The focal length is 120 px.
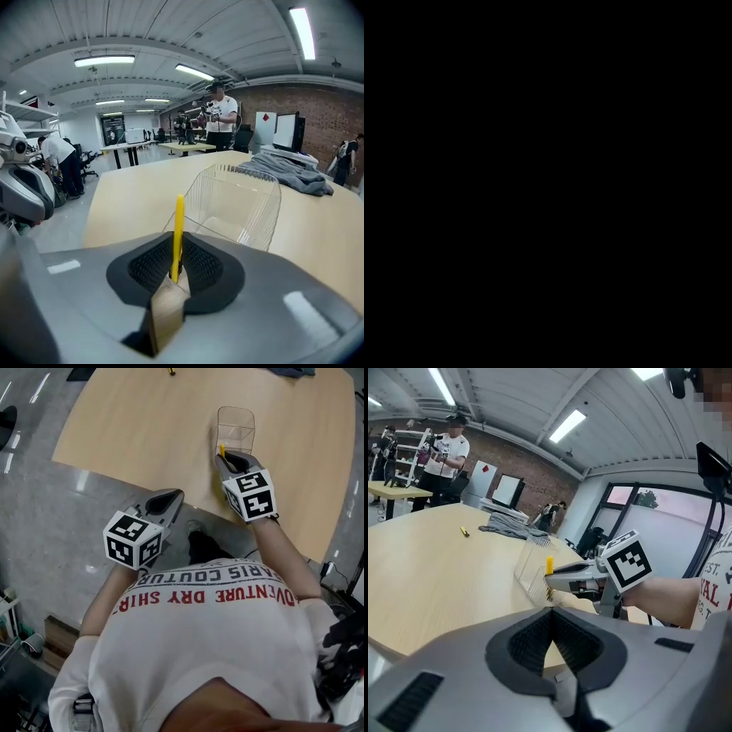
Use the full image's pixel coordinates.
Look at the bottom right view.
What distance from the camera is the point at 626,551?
149 millimetres

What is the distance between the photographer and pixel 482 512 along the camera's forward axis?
0.80 m

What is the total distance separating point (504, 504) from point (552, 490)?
9.008 ft

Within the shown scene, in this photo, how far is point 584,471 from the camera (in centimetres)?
346.3

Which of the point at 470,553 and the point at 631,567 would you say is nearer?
the point at 631,567

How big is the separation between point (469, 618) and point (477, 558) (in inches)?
7.62

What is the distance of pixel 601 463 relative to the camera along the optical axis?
276.2cm

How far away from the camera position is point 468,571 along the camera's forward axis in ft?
0.81

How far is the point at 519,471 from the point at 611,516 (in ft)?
10.02

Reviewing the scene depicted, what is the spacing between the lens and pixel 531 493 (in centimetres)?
361.4

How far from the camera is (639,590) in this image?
167 millimetres

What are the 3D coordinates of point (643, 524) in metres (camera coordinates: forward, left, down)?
(2.011, -1.944, -0.527)

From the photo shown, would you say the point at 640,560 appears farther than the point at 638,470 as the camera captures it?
No

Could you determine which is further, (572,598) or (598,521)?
(598,521)

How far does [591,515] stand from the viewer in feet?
10.94

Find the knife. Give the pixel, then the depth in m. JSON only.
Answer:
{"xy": [549, 565], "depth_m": 0.235}

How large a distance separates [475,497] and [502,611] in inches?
133.55

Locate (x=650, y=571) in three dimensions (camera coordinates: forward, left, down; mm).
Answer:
(139, -149, 32)
